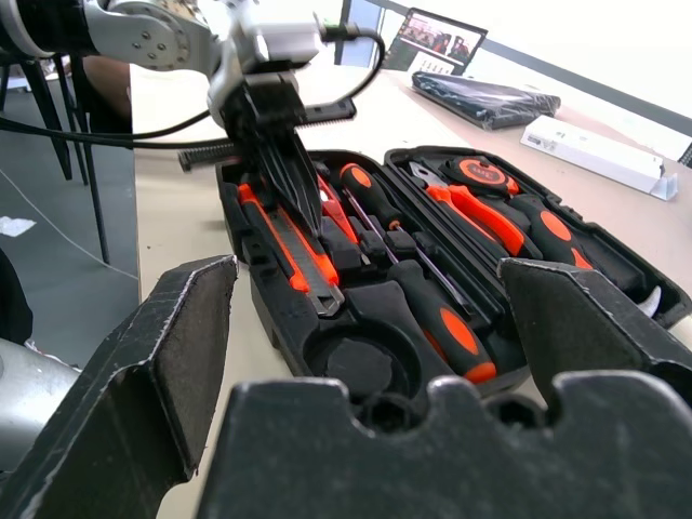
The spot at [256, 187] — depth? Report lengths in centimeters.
30
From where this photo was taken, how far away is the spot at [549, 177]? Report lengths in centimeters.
51
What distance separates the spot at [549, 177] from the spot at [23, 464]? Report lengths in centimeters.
55
